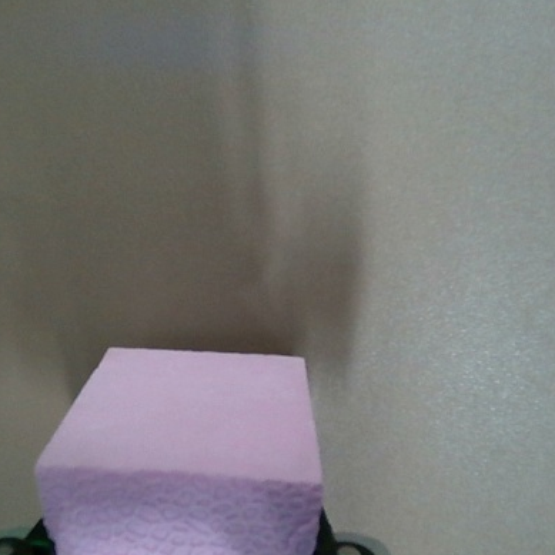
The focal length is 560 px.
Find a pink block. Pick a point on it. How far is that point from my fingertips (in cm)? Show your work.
Where the fingertips would meet: at (193, 520), depth ≈ 16.4 cm
Pink block: at (181, 472), depth ≈ 11.0 cm
Ahead = object depth - fingertip depth = 11.0 - 16.4 = -5.4 cm
Right of the fingertips ≈ 0.1 cm
Down from the fingertips ≈ -3.0 cm
Straight-line distance = √(ahead² + right² + down²) = √((-5.4)² + 0.1² + (-3.0)²) = 6.2 cm
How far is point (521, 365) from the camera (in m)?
0.17
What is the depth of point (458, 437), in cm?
17.4
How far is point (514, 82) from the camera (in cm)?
14.4
